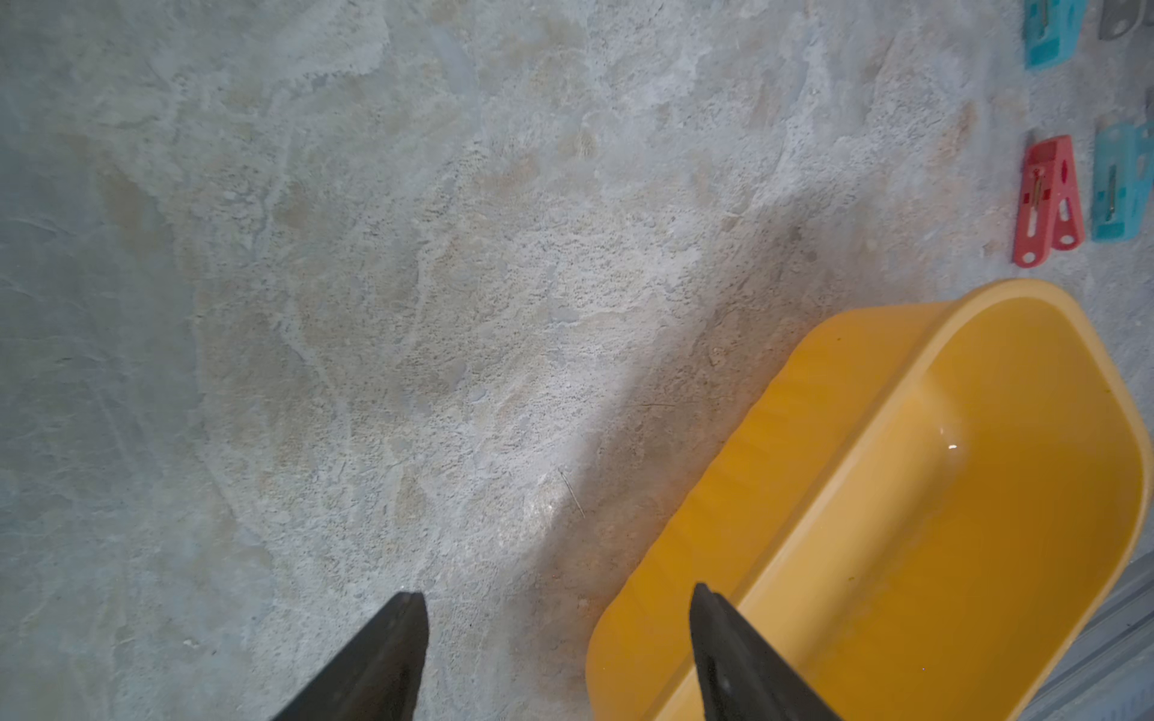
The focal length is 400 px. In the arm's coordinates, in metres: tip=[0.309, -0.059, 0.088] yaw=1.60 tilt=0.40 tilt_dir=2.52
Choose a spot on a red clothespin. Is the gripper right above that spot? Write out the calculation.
Red clothespin: pixel (1040, 219)
Spot straight below the gripper: (517, 472)
Offset right in the picture ≈ 0.270 m
Offset up in the picture ≈ 0.105 m
Picture right, in the arm's axes = (cos(yaw), sin(yaw)) = (cos(1.60), sin(1.60)) = (-0.029, 1.000)
Picture up, in the arm's axes = (-sin(yaw), cos(yaw)) = (-1.000, -0.029)
Move = offset right × picture right + offset up × picture up = 0.270 × (-0.029, 1.000) + 0.105 × (-1.000, -0.029) = (-0.113, 0.267) m
Goal = tip + move = (0.309, -0.059) + (-0.113, 0.267) = (0.196, 0.208) m
Distance to move = √((-0.113)² + 0.267²) = 0.290 m
Lined up (within 0.02 m)? 0.290 ≥ 0.02, so no
